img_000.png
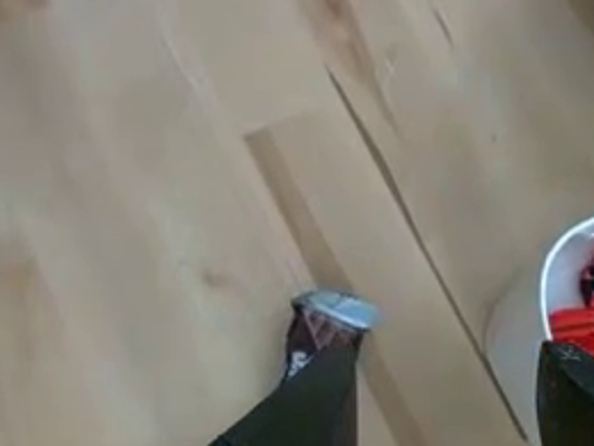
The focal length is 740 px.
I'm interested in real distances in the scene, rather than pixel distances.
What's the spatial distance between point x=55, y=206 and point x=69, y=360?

0.056 m

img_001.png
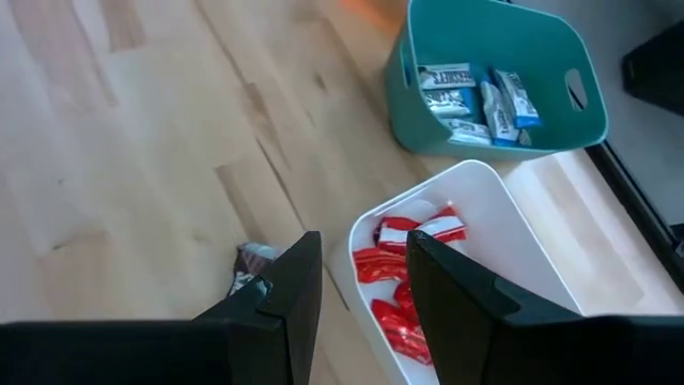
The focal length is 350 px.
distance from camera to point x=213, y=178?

0.284 m

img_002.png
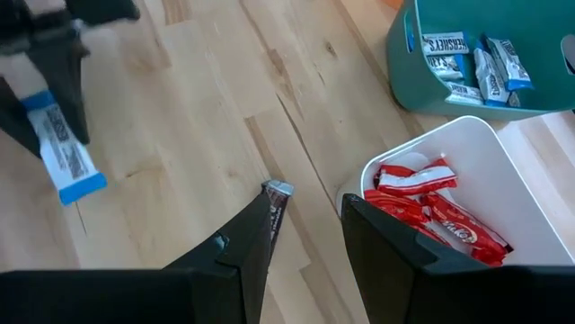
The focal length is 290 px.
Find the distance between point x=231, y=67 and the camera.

0.309 m

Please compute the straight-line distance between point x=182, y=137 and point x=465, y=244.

0.291 m

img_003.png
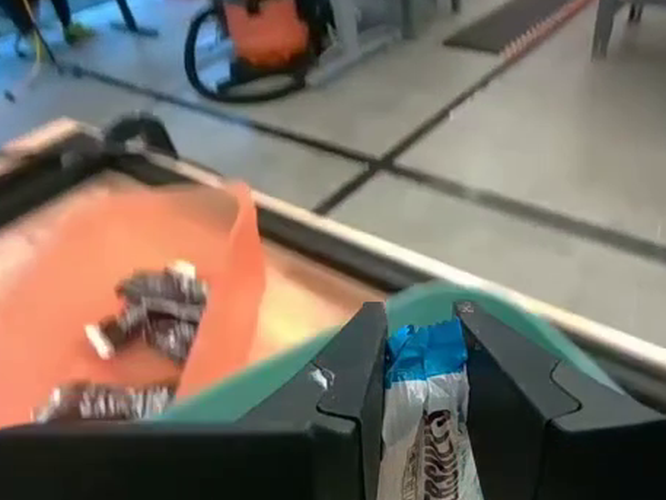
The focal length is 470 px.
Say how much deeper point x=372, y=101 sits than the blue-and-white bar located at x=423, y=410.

2.402 m

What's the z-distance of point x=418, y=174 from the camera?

1.921 m

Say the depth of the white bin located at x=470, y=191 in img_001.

0.289 m

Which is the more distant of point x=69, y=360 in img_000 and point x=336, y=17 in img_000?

point x=336, y=17 in img_000

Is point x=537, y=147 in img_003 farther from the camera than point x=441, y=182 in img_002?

yep

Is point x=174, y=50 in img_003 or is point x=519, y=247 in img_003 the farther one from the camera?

point x=174, y=50 in img_003

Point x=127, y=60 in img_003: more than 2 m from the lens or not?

yep

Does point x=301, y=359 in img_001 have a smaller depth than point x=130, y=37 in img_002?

yep

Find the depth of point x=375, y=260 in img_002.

0.077 m

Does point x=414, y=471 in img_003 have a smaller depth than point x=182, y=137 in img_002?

yep

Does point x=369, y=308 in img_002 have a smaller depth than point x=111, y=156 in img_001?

yep

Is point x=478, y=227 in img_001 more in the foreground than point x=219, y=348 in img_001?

nope

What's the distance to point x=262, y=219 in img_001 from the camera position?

0.285 m

